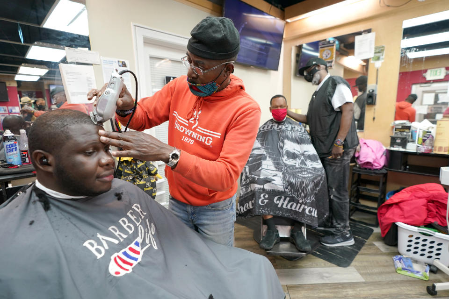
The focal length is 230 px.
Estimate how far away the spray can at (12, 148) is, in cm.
157.0
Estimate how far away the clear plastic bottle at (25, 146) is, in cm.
165.9
